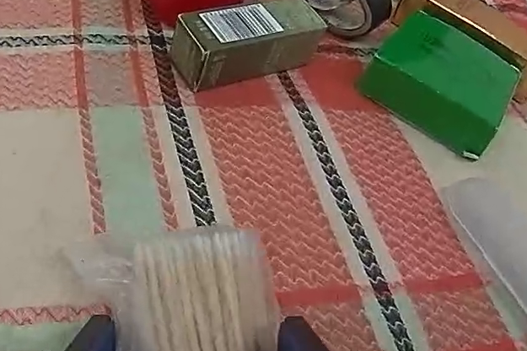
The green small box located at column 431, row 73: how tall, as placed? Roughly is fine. 0.02 m
